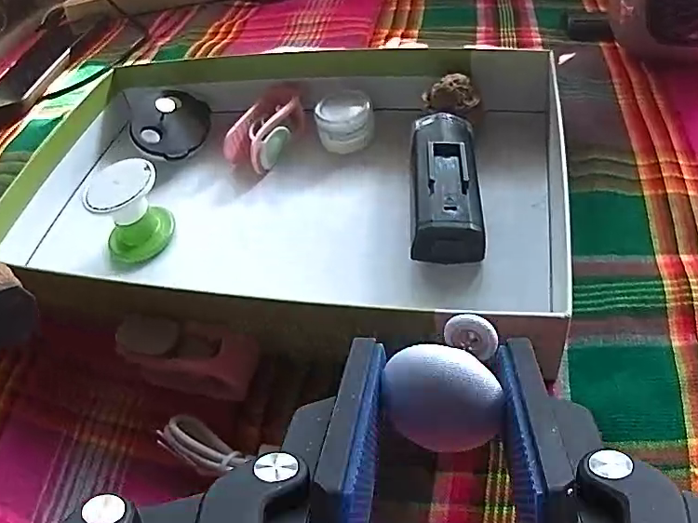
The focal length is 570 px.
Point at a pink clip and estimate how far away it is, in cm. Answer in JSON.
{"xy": [254, 140], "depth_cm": 24.6}
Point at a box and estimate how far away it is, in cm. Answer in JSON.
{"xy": [296, 258], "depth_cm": 21.7}
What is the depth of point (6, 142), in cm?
31.0
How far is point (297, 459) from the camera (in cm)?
8.0
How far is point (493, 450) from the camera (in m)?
0.158
